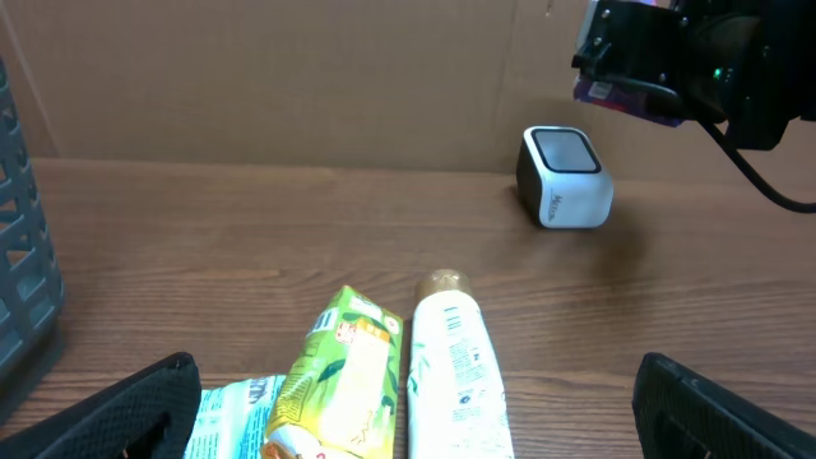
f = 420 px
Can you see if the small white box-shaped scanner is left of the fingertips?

nope

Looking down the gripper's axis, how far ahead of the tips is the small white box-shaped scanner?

The small white box-shaped scanner: 38.4 cm.

